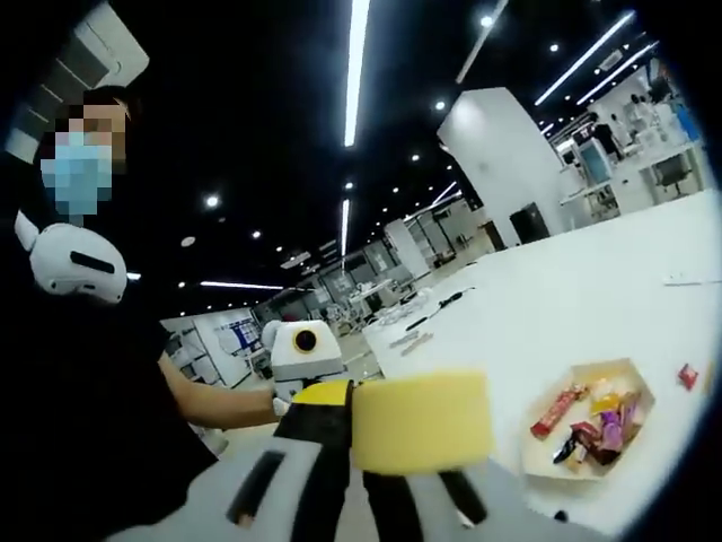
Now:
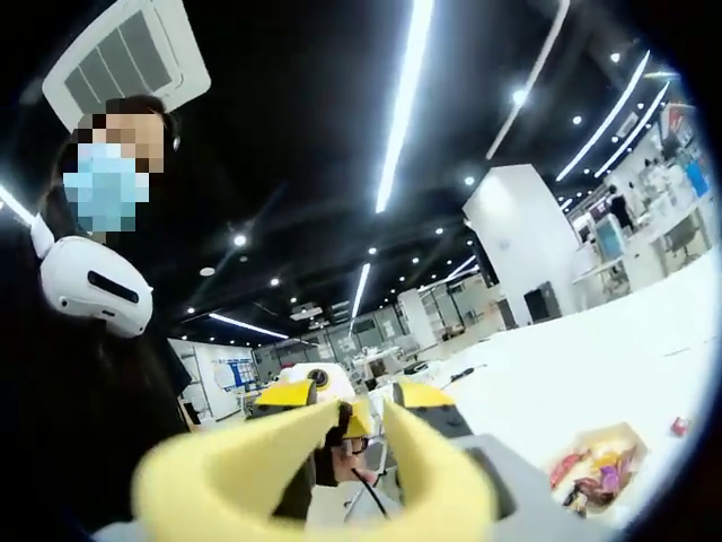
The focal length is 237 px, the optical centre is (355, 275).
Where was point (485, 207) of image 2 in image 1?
[460, 131]
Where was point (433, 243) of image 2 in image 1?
[411, 170]
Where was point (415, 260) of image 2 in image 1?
[395, 189]
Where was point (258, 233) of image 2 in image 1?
[230, 191]
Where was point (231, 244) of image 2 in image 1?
[206, 208]
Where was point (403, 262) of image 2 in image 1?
[383, 193]
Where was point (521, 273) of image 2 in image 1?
[505, 195]
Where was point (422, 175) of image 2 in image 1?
[388, 106]
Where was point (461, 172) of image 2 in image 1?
[431, 98]
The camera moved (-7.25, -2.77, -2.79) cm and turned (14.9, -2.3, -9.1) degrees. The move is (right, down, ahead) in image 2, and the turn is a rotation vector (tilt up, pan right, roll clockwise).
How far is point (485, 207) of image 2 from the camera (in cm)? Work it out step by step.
Same point in image 1: (460, 131)
Lens distortion: too large to triangulate
Estimated depth ≈ 297.0 cm
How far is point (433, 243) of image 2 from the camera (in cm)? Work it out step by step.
Same point in image 1: (411, 170)
Lens distortion: too large to triangulate
Estimated depth ≈ 429.2 cm
